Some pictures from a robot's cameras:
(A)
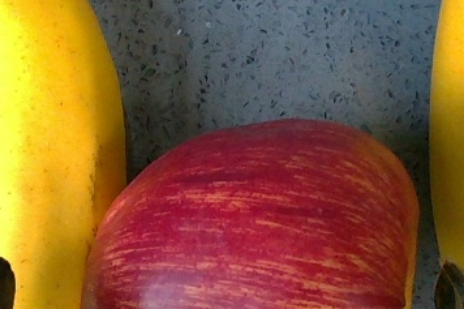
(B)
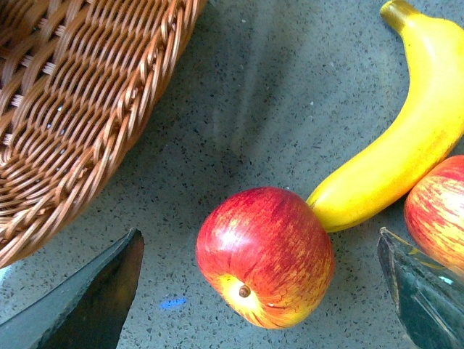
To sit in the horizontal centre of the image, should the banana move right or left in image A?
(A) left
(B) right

(B) right

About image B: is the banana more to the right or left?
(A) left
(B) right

(B) right

